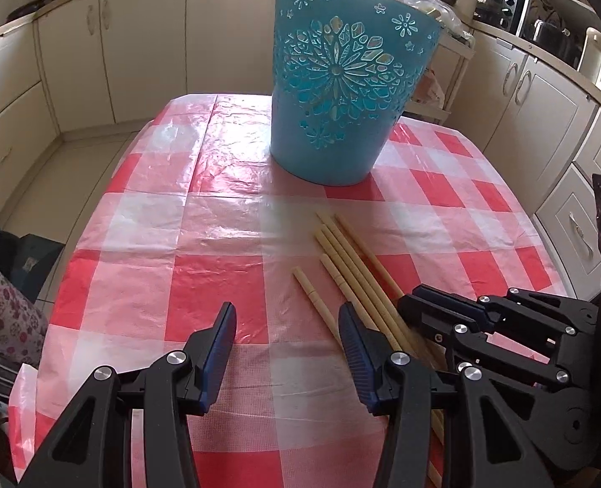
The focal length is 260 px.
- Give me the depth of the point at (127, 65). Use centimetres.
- 66.1 cm.
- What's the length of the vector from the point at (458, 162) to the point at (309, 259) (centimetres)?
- 28.8 cm.
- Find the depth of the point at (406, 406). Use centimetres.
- 5.7 cm.
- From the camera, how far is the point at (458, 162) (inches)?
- 12.0 in.
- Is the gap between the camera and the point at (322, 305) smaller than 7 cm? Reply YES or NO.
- NO.
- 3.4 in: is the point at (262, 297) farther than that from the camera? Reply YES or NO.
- YES.
